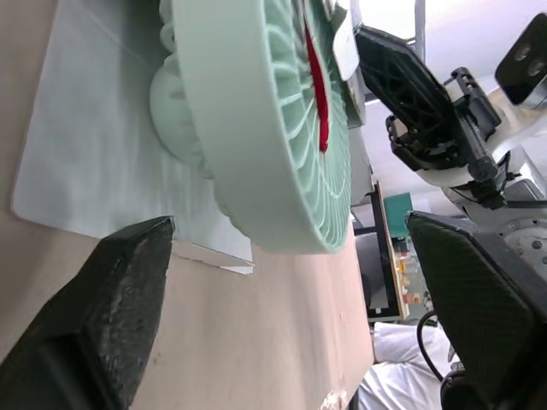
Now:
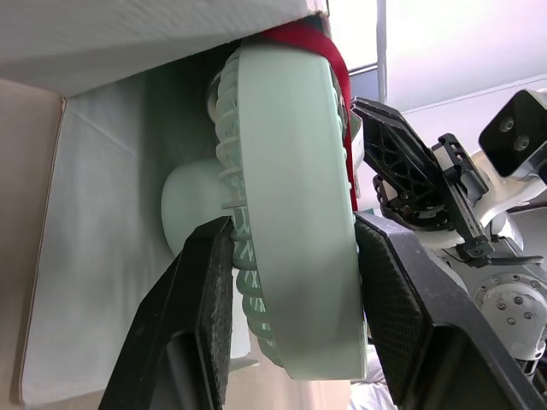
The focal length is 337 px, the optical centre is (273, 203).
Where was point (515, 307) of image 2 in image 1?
[533, 251]
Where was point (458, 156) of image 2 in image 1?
[469, 86]
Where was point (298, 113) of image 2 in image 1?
out of view
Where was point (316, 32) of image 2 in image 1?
out of view
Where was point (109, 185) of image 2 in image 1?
[106, 70]
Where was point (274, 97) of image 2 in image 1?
out of view
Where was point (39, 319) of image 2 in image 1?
[30, 155]
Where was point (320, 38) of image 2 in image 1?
out of view
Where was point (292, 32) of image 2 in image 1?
out of view
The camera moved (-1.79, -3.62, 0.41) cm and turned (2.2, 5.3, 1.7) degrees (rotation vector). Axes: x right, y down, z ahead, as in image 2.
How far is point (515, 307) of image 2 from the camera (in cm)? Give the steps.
In image 1: (533, 251)
Lens distortion: too large to triangulate
Depth ~ 23.7 cm
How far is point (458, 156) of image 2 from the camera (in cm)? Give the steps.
In image 1: (469, 86)
Lens distortion: small
Without the rotation = (469, 86) rotated by (-2.2, -5.3, -1.7) degrees = (424, 100)
Disparity in y = 100 - 156 = -56 px
Pixels from centre = 100 - 203 = -103 px
Depth = (focal length * move down - pixels from centre * move ahead) / disparity = (337 * (-3.62) - (-103) * 0.41) / (-56) = (-1219.94 - (-42.23)) / (-56) = -1177.71 / (-56) = 21.0 cm
